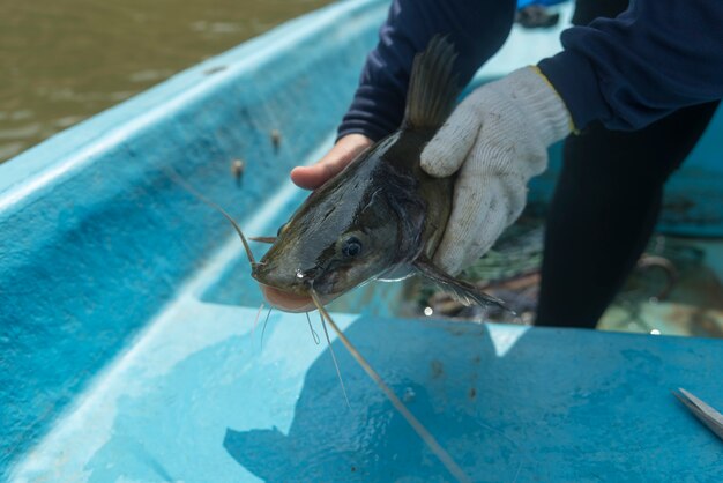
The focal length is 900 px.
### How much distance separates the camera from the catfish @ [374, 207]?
660 millimetres

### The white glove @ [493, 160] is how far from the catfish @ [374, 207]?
97 millimetres

